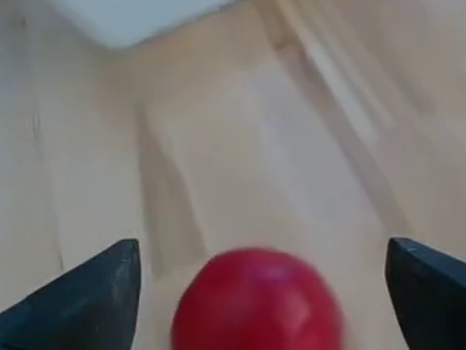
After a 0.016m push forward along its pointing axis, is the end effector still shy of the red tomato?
Yes.
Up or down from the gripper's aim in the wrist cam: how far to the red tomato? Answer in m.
down 0.044
